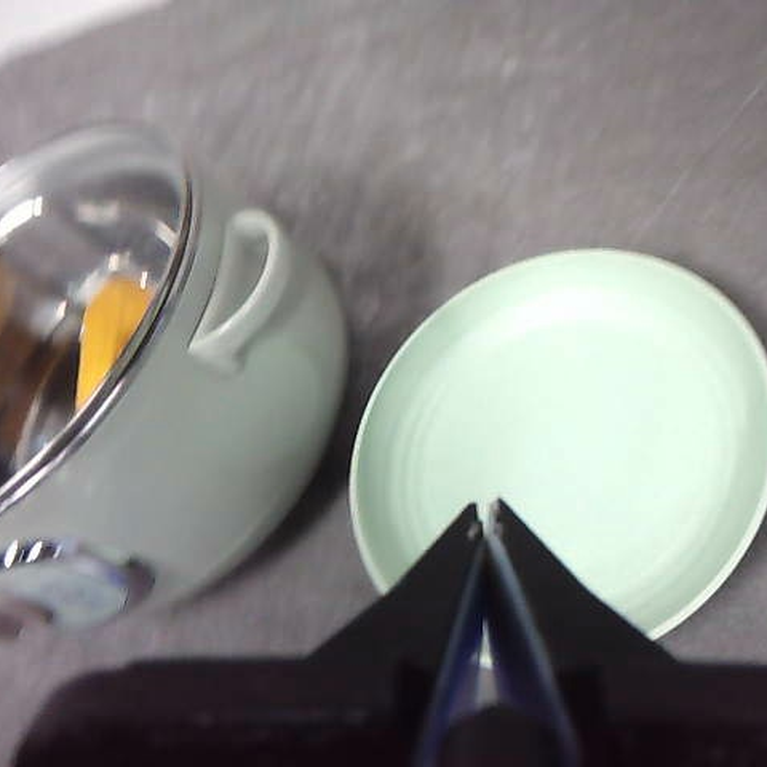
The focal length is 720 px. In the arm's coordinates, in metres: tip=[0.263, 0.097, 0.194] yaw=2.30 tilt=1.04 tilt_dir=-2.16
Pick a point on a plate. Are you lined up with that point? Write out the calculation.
Plate: pixel (590, 387)
Going straight down, the gripper lands at: (670, 712)
Offset right in the picture ≈ -0.016 m
Offset up in the picture ≈ 0.142 m
Picture right, in the arm's axes = (cos(yaw), sin(yaw)) = (cos(2.30), sin(2.30)) = (-0.666, 0.746)
Picture up, in the arm's axes = (-sin(yaw), cos(yaw)) = (-0.746, -0.666)
Move = offset right × picture right + offset up × picture up = -0.016 × (-0.666, 0.746) + 0.142 × (-0.746, -0.666) = (-0.095, -0.107) m
Goal = tip + move = (0.263, 0.097) + (-0.095, -0.107) = (0.168, -0.010) m
Length of the move = √((-0.095)² + (-0.107)²) = 0.143 m
Lined up (within 0.02 m)? 0.143 ≥ 0.02, so no
